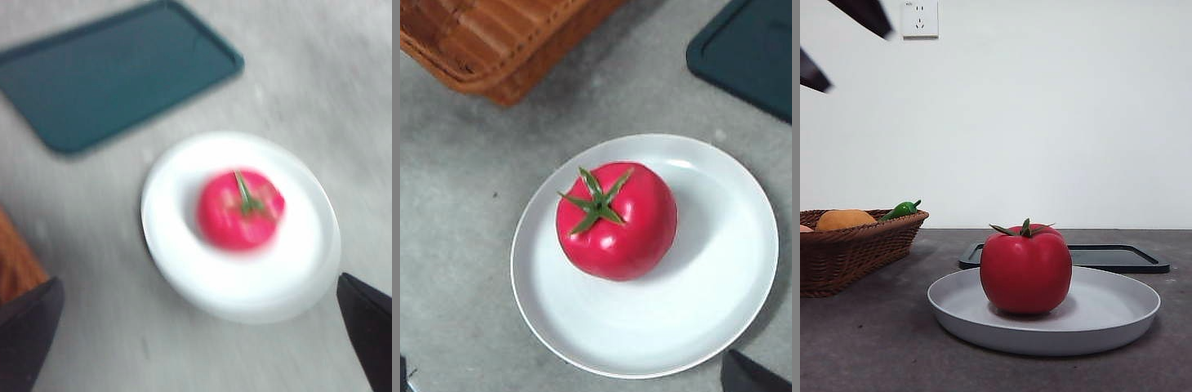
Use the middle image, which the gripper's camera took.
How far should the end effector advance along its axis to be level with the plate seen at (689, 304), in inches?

The plate seen at (689, 304): 7.7 in.

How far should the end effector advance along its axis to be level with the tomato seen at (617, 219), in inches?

The tomato seen at (617, 219): 7.4 in.

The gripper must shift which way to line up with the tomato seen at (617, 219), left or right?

Confirmed: right.

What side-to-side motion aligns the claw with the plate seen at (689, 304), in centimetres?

8.3 cm to the right or so.

